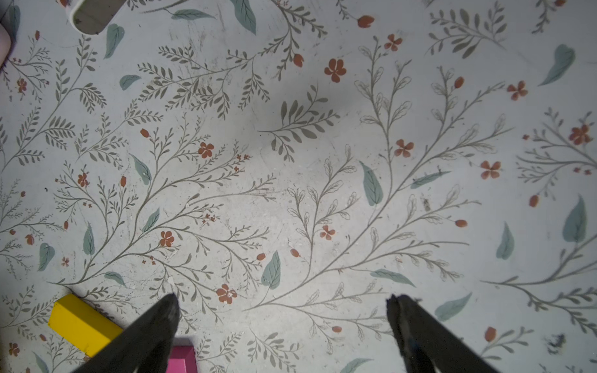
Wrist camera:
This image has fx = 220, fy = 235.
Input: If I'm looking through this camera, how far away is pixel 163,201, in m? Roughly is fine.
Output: 0.20 m
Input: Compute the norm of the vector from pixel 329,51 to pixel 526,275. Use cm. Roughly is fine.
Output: 22 cm
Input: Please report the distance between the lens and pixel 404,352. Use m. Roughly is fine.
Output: 0.09 m
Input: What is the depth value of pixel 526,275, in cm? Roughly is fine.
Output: 17 cm
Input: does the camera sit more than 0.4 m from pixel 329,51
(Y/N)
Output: N
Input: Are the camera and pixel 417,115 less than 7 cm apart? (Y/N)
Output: N
